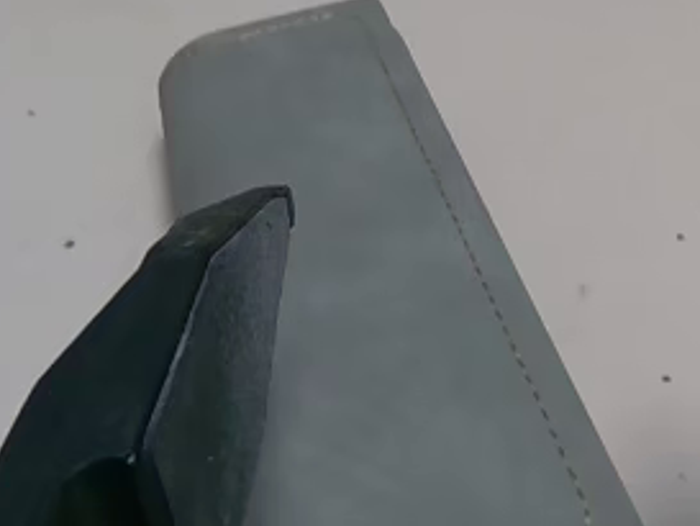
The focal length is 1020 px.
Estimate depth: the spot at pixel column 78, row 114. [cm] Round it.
The camera sees the spot at pixel column 78, row 114 at a depth of 27 cm.
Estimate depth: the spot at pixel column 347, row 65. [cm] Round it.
The camera sees the spot at pixel column 347, row 65 at a depth of 22 cm.
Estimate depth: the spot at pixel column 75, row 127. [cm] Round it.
The camera sees the spot at pixel column 75, row 127 at a depth of 27 cm.
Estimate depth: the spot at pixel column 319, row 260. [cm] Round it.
The camera sees the spot at pixel column 319, row 260 at a depth of 18 cm.
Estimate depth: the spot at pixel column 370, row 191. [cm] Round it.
The camera sees the spot at pixel column 370, row 191 at a depth of 19 cm.
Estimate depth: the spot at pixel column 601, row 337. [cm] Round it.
The camera sees the spot at pixel column 601, row 337 at a depth of 20 cm.
